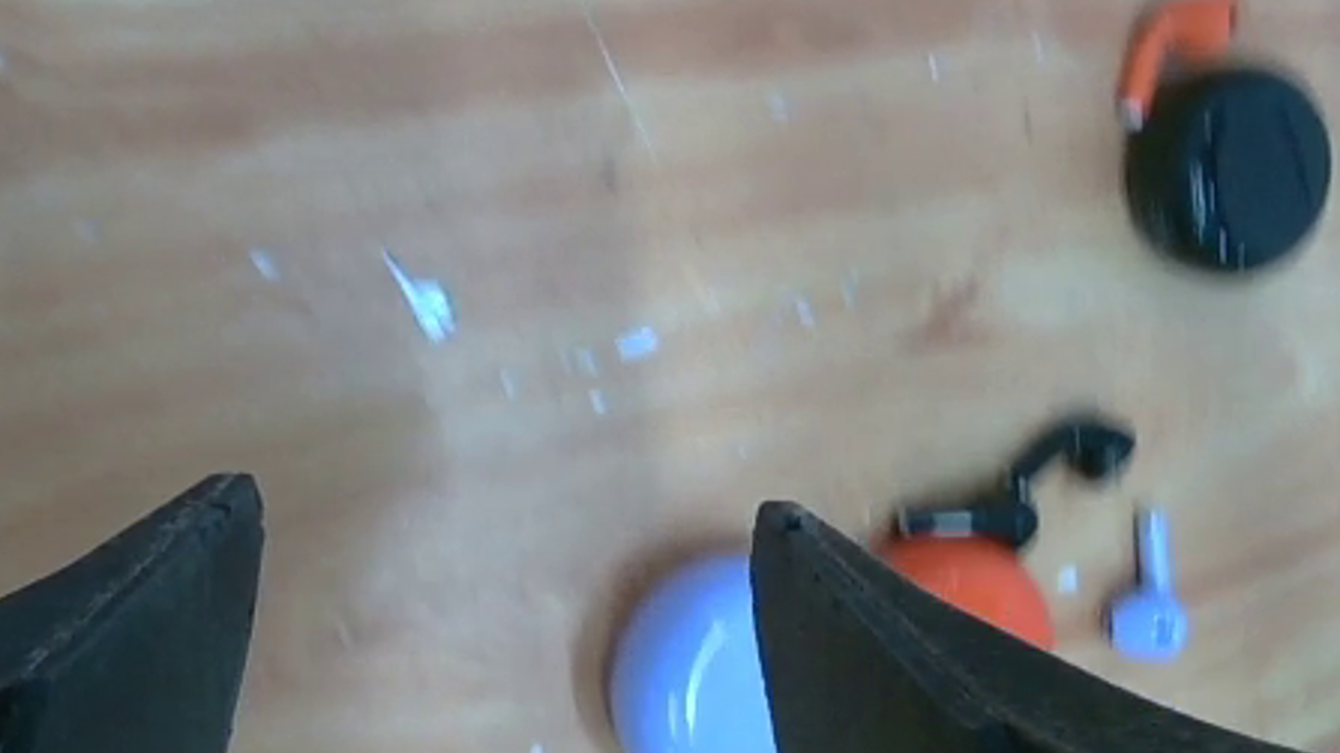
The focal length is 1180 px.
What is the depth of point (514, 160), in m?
0.207
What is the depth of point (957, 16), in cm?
24.3
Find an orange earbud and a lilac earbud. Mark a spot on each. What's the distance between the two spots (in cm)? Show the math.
Orange earbud: at (1188, 25), depth ≈ 25.5 cm
Lilac earbud: at (1149, 619), depth ≈ 26.4 cm
Difference across the image ≈ 13.2 cm
Depth difference = 26.4 - 25.5 = 0.9 cm
Total distance = sqrt(difference across the image^2 + depth difference^2) = sqrt(13.2^2 + 0.9^2) = 13.2 cm
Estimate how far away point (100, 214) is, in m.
0.182
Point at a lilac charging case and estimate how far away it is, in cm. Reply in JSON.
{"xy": [687, 679], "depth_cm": 20.8}
